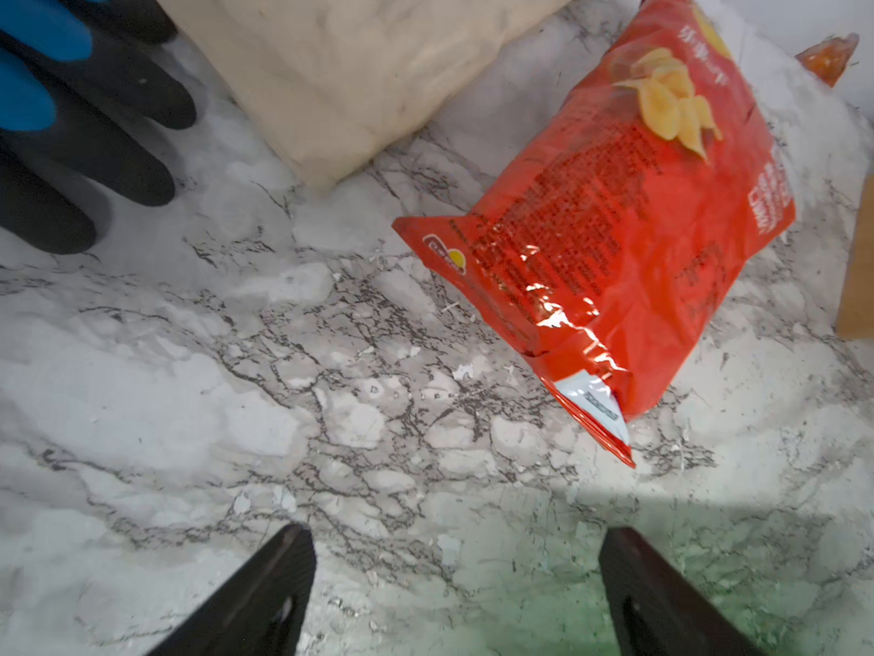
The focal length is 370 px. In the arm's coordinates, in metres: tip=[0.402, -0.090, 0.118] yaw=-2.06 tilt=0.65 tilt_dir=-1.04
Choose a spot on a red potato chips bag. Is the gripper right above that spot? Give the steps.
Red potato chips bag: at (602, 247)
Where the gripper would land: (386, 455)
Error right in the image ≈ 0.068 m
Error up in the image ≈ 0.085 m
Image right, in the arm's axes = (cos(yaw), sin(yaw)) = (cos(-2.06), sin(-2.06)) = (-0.470, -0.883)
Image up, in the arm's axes = (-sin(yaw), cos(yaw)) = (0.883, -0.470)
Move = error right × image right + error up × image up = 0.068 × (-0.470, -0.883) + 0.085 × (0.883, -0.470) = (0.043, -0.100) m
Target = tip + move = (0.402, -0.090) + (0.043, -0.100) = (0.445, -0.190) m
Length of the move = √(0.043² + (-0.100)²) = 0.109 m
Lined up (within 0.02 m)? 0.109 ≥ 0.02, so no
